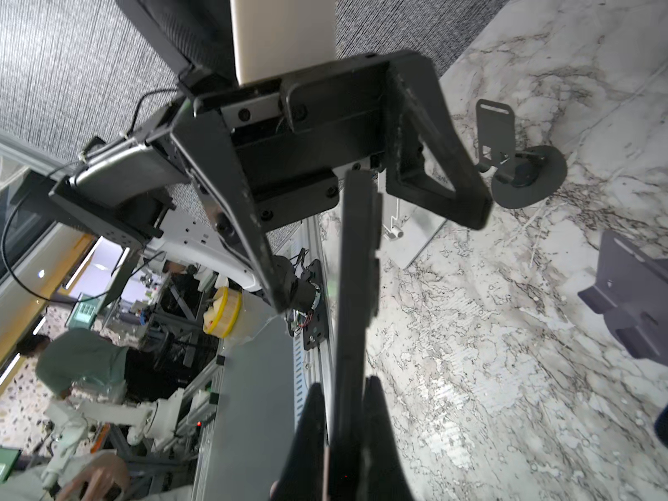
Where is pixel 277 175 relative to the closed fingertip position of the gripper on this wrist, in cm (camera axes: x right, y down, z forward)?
(-2.7, -8.6, 5.5)

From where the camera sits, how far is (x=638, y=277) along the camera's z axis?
7.27 inches

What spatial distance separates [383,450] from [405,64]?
13.5 cm

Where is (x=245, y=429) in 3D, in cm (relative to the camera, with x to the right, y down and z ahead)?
(-20.4, 38.3, 65.1)

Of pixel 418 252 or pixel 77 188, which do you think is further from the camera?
pixel 418 252

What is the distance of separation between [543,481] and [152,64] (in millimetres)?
854

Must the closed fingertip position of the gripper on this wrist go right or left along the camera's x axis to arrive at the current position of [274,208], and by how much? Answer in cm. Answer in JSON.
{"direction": "left", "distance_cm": 2.9}

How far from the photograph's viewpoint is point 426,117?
0.113 metres

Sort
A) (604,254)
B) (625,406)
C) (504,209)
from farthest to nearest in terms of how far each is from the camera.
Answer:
1. (504,209)
2. (625,406)
3. (604,254)

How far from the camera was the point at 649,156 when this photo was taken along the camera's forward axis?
0.281 m

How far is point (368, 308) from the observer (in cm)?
7.0

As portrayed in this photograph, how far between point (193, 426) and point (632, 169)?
111.5 cm

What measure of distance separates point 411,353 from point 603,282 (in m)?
0.228

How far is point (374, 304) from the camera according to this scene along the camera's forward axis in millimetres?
74

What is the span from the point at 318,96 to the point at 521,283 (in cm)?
31.2

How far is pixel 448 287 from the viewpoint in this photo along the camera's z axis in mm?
393

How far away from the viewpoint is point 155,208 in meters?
0.405

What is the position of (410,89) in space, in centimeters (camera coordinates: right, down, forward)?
(3.2, -6.4, 11.8)

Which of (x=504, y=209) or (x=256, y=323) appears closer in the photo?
(x=504, y=209)

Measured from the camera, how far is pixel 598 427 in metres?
0.241

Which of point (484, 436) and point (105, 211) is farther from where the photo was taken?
point (105, 211)

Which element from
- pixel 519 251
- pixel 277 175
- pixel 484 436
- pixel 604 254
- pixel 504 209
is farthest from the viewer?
pixel 504 209

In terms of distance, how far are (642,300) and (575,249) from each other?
0.115 metres

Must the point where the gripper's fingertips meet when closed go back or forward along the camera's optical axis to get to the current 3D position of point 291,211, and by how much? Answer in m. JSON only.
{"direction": "forward", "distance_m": 0.063}

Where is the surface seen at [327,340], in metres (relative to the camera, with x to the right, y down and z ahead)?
(-0.014, 0.163, 0.552)

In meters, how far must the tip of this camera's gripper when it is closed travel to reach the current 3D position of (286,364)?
0.570

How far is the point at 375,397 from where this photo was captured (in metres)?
0.086
